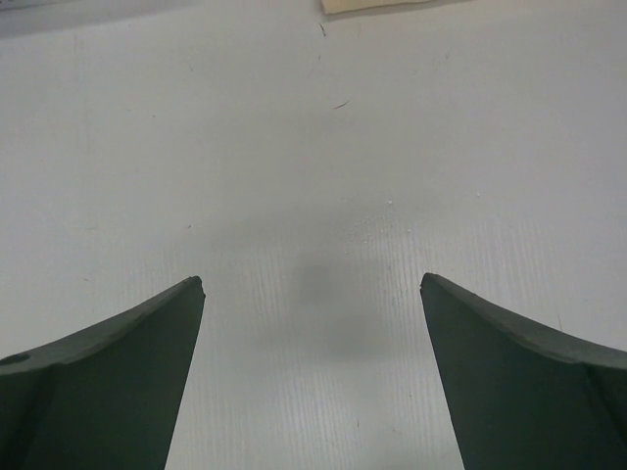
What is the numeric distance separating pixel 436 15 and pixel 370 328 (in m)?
0.263

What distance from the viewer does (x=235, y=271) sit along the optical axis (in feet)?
1.008

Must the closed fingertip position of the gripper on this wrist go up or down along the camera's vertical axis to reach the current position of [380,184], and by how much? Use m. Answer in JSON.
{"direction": "up", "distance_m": 0.062}

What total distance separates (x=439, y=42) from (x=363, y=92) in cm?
7.5

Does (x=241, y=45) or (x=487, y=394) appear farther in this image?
(x=241, y=45)

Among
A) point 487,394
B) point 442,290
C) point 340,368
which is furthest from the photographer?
point 340,368

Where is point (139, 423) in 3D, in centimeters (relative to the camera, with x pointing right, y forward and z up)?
(-4.5, 9.7, -4.7)

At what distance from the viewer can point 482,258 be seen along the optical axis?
0.297 metres

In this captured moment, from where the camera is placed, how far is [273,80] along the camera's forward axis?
1.045ft

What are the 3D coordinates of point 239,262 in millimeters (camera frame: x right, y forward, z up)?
(-60, 308, -18)

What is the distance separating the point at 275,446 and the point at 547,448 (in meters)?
0.264

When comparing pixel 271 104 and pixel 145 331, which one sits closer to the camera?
pixel 145 331

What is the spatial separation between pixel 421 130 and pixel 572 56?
0.136 meters

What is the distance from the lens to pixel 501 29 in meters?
0.311

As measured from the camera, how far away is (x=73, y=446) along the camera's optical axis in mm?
72

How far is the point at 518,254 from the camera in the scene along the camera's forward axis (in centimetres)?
29.6

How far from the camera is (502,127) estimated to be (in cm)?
30.5

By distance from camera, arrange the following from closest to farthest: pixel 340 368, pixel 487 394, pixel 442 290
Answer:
1. pixel 487 394
2. pixel 442 290
3. pixel 340 368

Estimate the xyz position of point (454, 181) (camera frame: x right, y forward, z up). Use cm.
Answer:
(11.1, 30.3, 4.7)

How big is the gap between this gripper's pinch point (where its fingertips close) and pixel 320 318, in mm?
158

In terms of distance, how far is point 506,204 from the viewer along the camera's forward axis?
30.0cm

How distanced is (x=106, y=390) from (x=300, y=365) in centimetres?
22.9

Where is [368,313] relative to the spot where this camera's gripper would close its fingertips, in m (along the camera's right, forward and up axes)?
(0.044, 0.149, -0.040)

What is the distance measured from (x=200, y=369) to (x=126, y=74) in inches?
10.12

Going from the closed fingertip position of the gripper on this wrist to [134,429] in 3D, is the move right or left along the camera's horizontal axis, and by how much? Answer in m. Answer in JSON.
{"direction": "left", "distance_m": 0.043}

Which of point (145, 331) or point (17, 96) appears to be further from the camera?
point (17, 96)

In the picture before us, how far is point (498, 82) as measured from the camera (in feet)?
1.010
